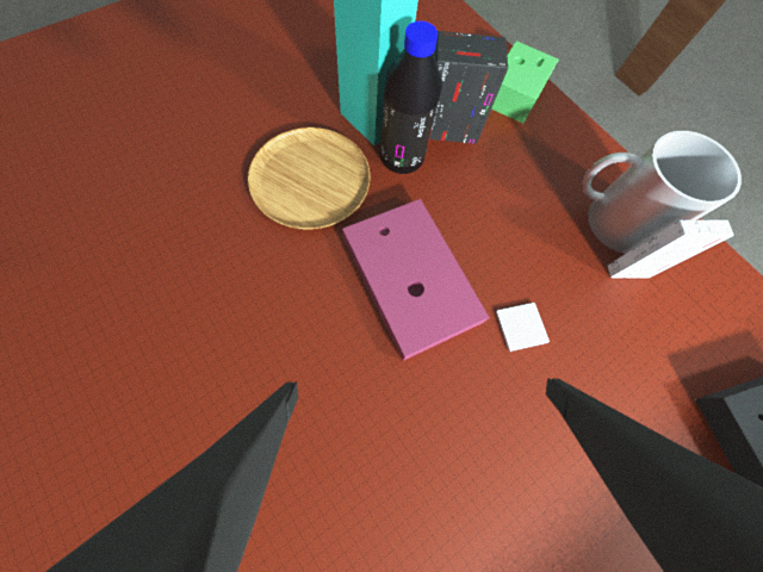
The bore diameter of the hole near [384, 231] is 1.2 cm.
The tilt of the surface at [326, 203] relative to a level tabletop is 0 deg.
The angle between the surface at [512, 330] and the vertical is 89 deg.
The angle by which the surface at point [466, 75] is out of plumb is 0 deg.
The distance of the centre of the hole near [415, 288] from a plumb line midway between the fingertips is 13.0 cm.
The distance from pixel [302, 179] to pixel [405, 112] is 15.9 cm.
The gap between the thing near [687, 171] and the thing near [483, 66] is 13.7 cm.
